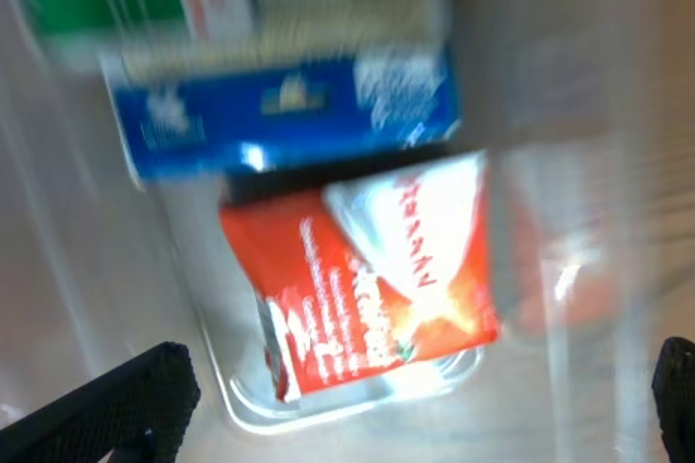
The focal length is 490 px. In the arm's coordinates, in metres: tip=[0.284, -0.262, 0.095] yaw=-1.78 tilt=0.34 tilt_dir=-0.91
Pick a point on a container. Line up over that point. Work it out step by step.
Container: pixel (84, 270)
Spot straight below the gripper: (363, 259)
Offset right in the picture ≈ -0.098 m
Offset up in the picture ≈ -0.012 m
Picture right, in the arm's axes = (cos(yaw), sin(yaw)) = (cos(-1.78), sin(-1.78)) = (-0.208, -0.978)
Picture up, in the arm's axes = (-sin(yaw), cos(yaw)) = (0.978, -0.208)
Move = offset right * picture right + offset up * picture up = -0.098 * (-0.208, -0.978) + (-0.012) * (0.978, -0.208) = (0.009, 0.098) m
Target = tip + move = (0.284, -0.262) + (0.009, 0.098) = (0.293, -0.164) m
Length of the move = sqrt(0.009^2 + 0.098^2) = 0.098 m
Lined up to begin with (within 0.02 m)? 0.098 >= 0.02, so no
